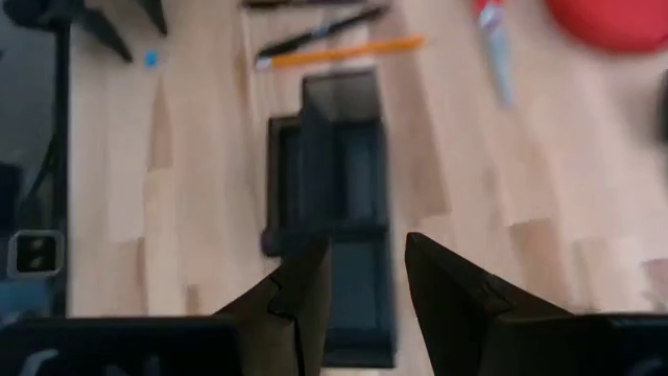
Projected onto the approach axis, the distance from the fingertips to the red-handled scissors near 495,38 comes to 24.8 cm.
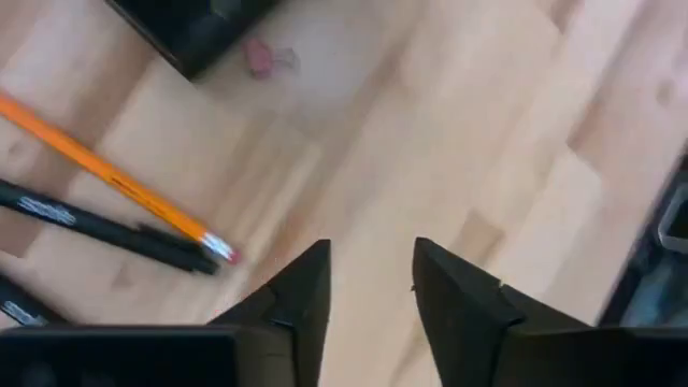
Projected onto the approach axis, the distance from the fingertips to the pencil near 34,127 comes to 4.9 cm.
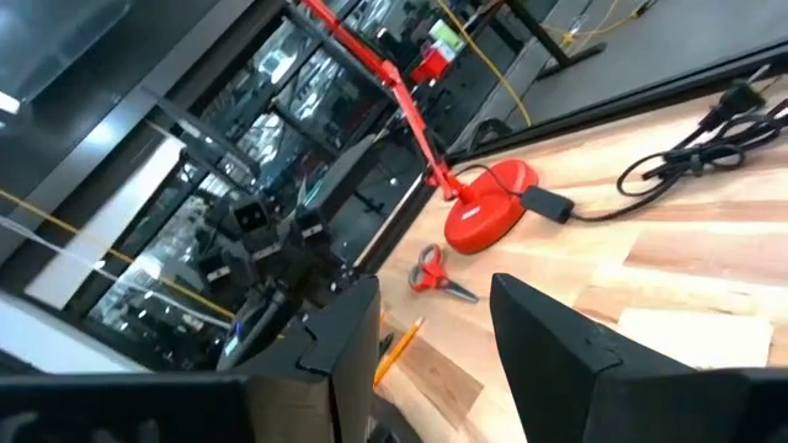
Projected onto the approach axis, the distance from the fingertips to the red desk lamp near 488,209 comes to 37.9 cm.
